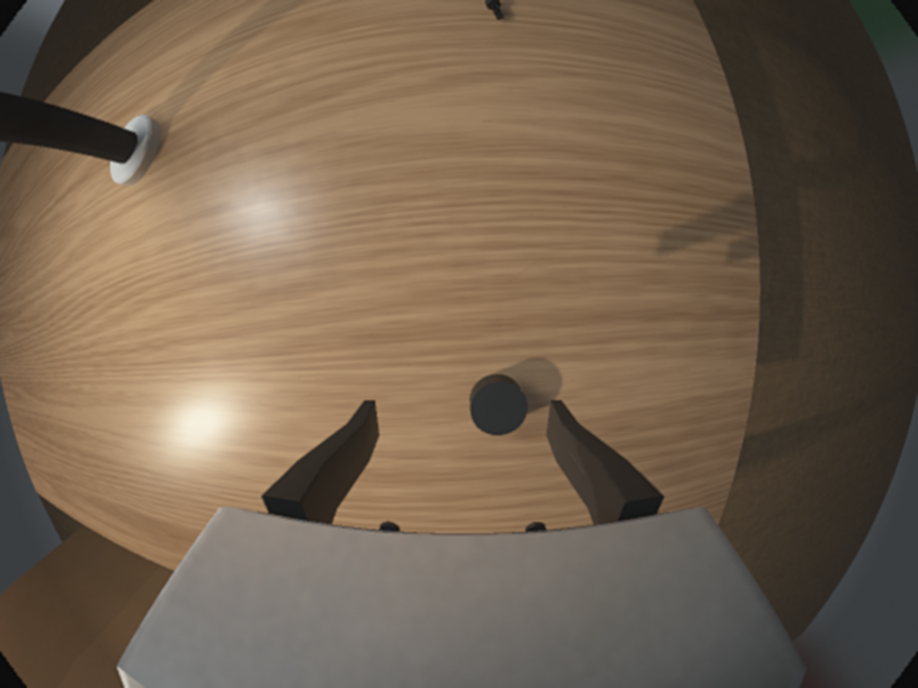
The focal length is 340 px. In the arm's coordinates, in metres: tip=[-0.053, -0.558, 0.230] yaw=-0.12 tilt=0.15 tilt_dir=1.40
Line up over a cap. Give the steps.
Cap: at (498, 404)
Where the gripper would land: (461, 351)
Error right in the picture ≈ 0.030 m
Error up in the picture ≈ -0.038 m
Picture right, in the arm's axes = (cos(yaw), sin(yaw)) = (cos(-0.12), sin(-0.12)) = (0.993, -0.120)
Picture up, in the arm's axes = (-sin(yaw), cos(yaw)) = (0.120, 0.993)
Move = error right × picture right + error up × picture up = 0.030 × (0.993, -0.120) + (-0.038) × (0.120, 0.993) = (0.025, -0.041) m
Target = tip + move = (-0.053, -0.558) + (0.025, -0.041) = (-0.028, -0.599) m
Length of the move = √(0.025² + (-0.041)²) = 0.048 m
Already lined up (within 0.02 m)? 0.048 ≥ 0.02, so no
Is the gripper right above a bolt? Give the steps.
Bolt: at (495, 7)
Where the gripper would land: (461, 351)
Error right in the picture ≈ 0.035 m
Error up in the picture ≈ 0.337 m
Picture right, in the arm's axes = (cos(yaw), sin(yaw)) = (cos(-0.12), sin(-0.12)) = (0.993, -0.120)
Picture up, in the arm's axes = (-sin(yaw), cos(yaw)) = (0.120, 0.993)
Move = error right × picture right + error up × picture up = 0.035 × (0.993, -0.120) + 0.337 × (0.120, 0.993) = (0.075, 0.330) m
Target = tip + move = (-0.053, -0.558) + (0.075, 0.330) = (0.022, -0.228) m
Length of the move = √(0.075² + 0.330²) = 0.338 m
Lined up (within 0.02 m)? 0.338 ≥ 0.02, so no
